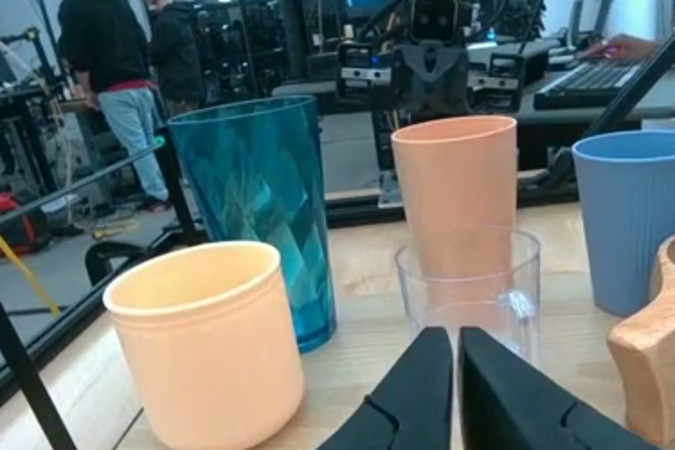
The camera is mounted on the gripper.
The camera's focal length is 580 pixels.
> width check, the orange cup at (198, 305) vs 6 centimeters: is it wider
yep
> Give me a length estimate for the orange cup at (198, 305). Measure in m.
0.114 meters
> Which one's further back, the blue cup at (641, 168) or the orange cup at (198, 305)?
the blue cup
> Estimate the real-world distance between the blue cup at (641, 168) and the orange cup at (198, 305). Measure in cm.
24.4 centimeters
